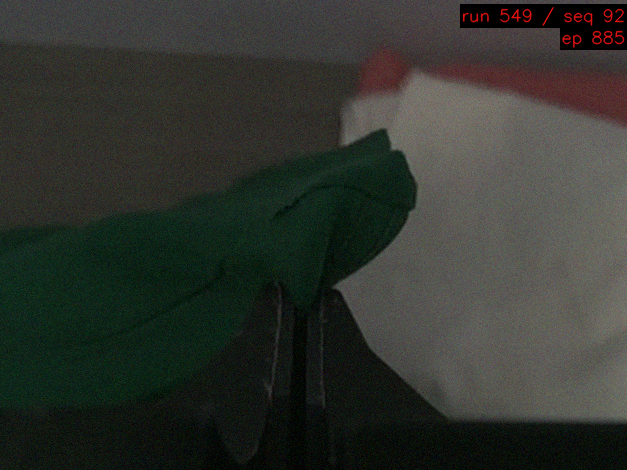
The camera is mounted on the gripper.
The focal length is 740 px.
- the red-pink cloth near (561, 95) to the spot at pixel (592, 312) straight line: 14 centimetres
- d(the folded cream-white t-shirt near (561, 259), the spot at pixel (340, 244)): 29 centimetres
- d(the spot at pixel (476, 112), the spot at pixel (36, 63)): 35 centimetres
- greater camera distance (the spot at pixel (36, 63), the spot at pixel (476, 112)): the spot at pixel (36, 63)
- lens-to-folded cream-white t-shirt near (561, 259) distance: 41 centimetres
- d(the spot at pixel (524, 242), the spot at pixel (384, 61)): 15 centimetres
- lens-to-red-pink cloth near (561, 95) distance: 45 centimetres
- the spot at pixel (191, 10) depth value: 52 centimetres
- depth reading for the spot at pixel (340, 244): 15 centimetres
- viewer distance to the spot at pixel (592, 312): 40 centimetres
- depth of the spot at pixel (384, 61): 47 centimetres
